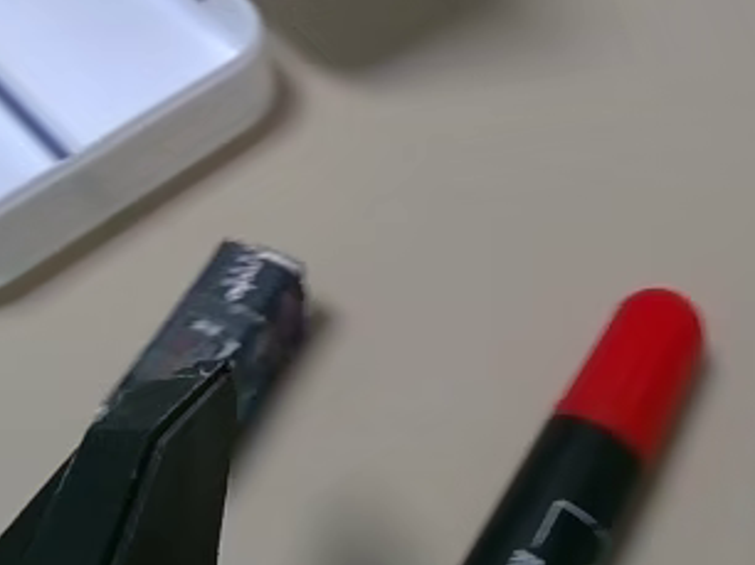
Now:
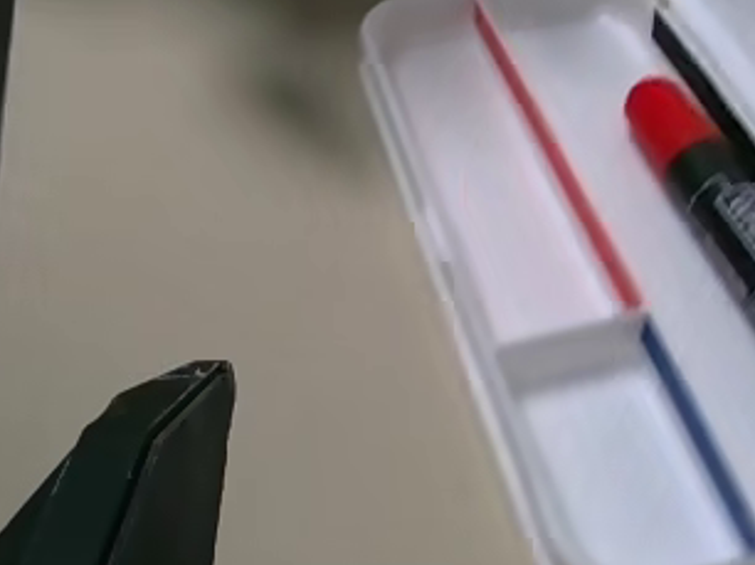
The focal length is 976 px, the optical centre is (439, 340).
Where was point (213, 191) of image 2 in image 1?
out of view
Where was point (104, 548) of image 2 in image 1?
on the gripper
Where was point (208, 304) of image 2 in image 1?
out of view
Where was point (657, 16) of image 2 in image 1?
out of view
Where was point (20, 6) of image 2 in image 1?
out of view
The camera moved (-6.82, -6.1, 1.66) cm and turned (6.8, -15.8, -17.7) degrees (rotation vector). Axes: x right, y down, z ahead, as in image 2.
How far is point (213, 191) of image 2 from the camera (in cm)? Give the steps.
Same point in image 1: out of view, so can't triangulate
Depth by eye ≈ 25.7 cm
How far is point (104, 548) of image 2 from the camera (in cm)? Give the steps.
Same point in image 1: it moves with the camera, so can't triangulate
Depth by eye ≈ 8.4 cm
